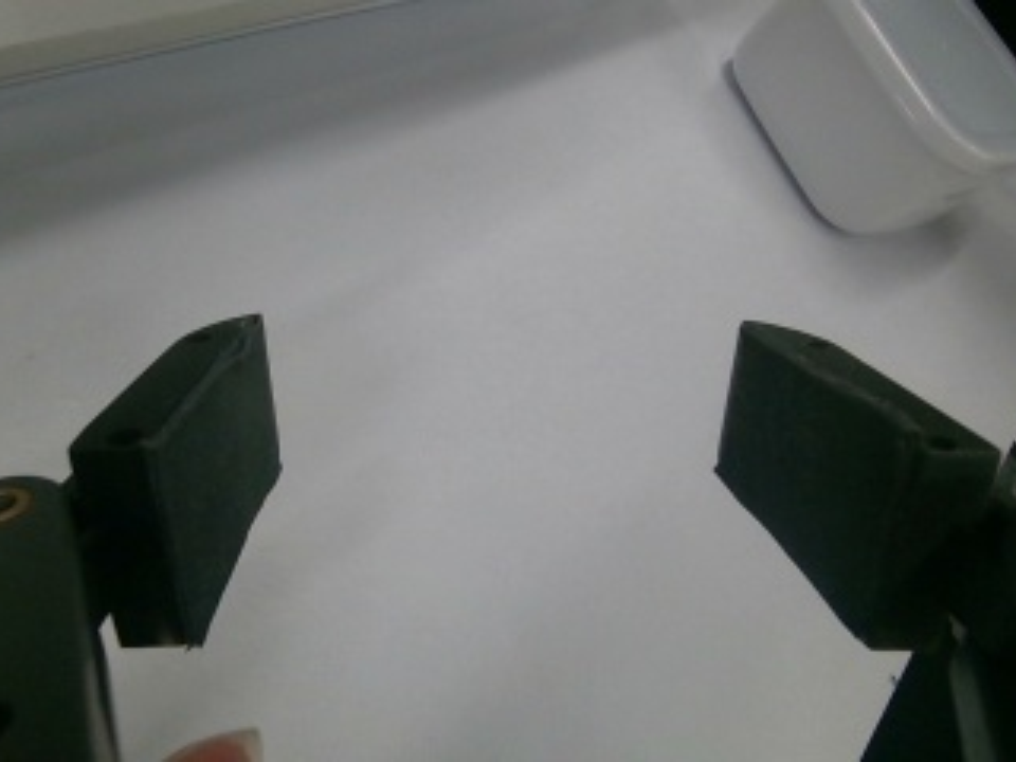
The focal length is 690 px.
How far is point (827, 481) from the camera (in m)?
0.086
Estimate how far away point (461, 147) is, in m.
0.245
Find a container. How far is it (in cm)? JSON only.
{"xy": [900, 103], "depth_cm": 27.5}
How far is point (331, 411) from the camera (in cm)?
18.3
